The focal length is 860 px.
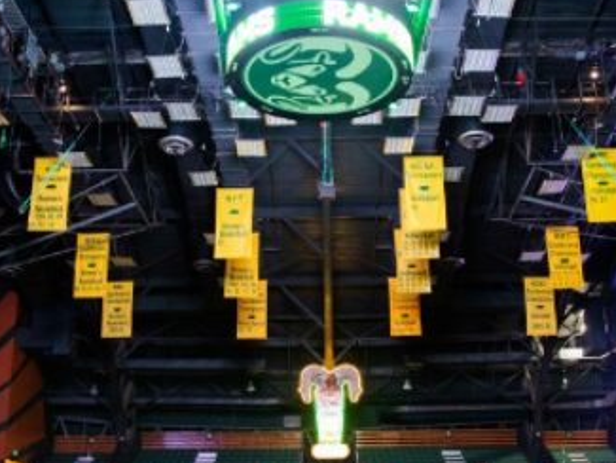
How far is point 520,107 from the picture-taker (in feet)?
58.3

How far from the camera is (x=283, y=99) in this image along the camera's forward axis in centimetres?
1307

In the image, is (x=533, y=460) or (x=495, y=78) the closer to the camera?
(x=495, y=78)

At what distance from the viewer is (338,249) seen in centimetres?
2703

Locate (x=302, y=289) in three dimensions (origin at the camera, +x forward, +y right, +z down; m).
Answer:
(30.12, -0.19, 2.04)

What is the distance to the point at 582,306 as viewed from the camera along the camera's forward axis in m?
29.6

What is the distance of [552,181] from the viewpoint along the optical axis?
68.2 ft

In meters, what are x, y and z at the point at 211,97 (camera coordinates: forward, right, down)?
(17.77, -1.97, -2.71)

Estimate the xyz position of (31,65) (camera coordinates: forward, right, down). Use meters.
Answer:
(17.49, -5.53, -3.30)

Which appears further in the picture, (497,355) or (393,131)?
(497,355)

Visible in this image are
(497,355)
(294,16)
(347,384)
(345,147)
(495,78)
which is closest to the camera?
(294,16)

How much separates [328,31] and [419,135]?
25.6ft

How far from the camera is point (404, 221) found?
17492 millimetres

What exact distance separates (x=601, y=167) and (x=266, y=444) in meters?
22.0

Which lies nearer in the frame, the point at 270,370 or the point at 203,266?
the point at 203,266

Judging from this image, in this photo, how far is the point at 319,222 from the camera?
82.6ft

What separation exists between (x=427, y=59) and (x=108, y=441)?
23284 millimetres

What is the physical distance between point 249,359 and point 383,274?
24.4 ft

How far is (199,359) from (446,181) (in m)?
14.7

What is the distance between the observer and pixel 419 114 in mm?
18066

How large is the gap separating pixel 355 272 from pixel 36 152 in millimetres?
11360

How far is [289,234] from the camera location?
25899mm

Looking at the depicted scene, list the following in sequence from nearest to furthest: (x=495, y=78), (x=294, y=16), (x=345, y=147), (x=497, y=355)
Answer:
(x=294, y=16) → (x=495, y=78) → (x=345, y=147) → (x=497, y=355)
